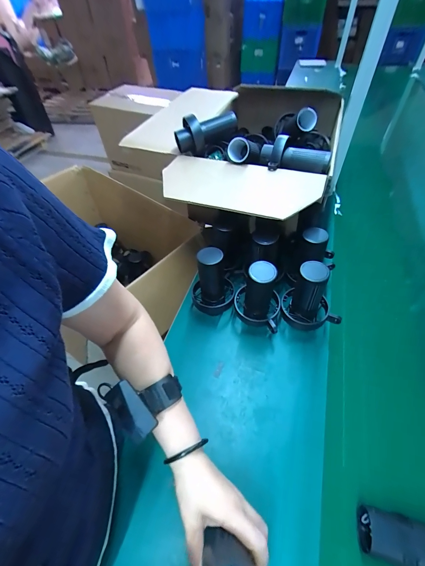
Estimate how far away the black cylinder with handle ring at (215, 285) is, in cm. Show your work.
Opposite edges: (218, 248), (210, 315)
Real size ≈ 15.1 cm
Size in pixels = √((218 − 210)² + (315 − 248)²) = 67 px
Focal length ≈ 260 px
Distance from the camera = focal length × real size ÷ size in pixels = 260 × 15.1 ÷ 67 = 58.6 cm
